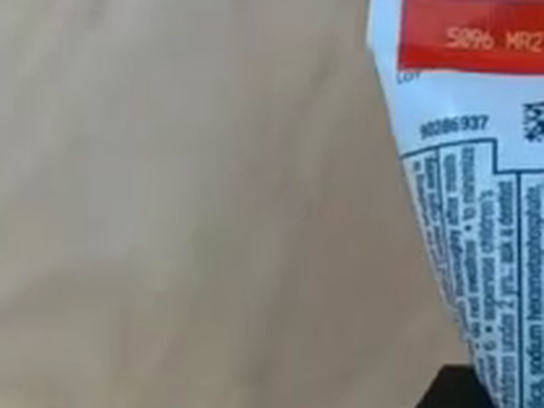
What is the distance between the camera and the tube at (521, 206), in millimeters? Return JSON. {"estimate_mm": 80}
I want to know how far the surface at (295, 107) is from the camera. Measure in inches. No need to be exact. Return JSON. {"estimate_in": 5}
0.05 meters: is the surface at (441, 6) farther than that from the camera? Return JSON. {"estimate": true}
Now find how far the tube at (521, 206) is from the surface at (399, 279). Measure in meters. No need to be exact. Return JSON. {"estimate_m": 0.05}
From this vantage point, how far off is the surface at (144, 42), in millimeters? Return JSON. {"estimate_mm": 127}
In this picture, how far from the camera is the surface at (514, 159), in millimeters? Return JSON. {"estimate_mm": 80}
